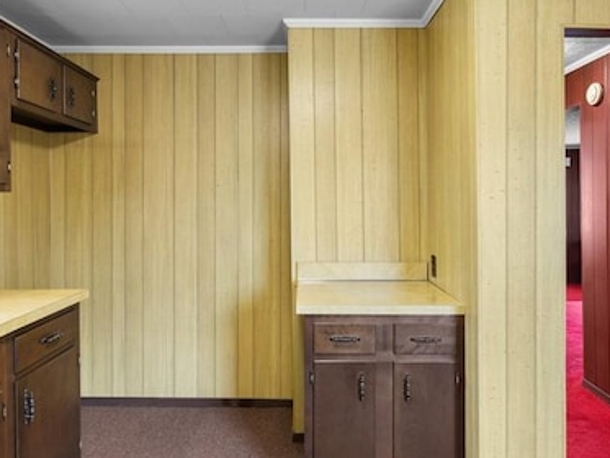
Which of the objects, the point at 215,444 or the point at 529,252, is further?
the point at 215,444

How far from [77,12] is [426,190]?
7.18 ft

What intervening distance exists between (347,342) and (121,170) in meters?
2.12

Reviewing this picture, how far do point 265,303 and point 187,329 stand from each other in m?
0.57

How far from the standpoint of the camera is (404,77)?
9.87 feet

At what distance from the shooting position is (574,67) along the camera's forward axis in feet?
12.6

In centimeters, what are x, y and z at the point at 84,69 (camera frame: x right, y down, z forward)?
(-145, -105, 338)

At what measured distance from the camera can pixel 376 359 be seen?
7.77ft

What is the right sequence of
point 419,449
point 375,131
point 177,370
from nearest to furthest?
1. point 419,449
2. point 375,131
3. point 177,370

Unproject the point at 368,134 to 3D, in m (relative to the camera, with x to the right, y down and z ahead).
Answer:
(0.37, -0.55, 3.02)

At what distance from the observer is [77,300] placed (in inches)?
98.3

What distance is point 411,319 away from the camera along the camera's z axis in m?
2.36

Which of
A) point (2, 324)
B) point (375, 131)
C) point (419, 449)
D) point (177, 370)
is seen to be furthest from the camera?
point (177, 370)

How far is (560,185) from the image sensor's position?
6.96 feet

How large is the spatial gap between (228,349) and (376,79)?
2.05 meters

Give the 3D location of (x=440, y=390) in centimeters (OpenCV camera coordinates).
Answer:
(61, 72, 235)

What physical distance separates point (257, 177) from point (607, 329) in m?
2.59

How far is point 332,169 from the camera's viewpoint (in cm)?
303

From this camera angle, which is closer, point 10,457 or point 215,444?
point 10,457

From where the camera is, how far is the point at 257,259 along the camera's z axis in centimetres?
362

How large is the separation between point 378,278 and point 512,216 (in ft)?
3.48

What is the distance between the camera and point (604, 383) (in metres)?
3.61
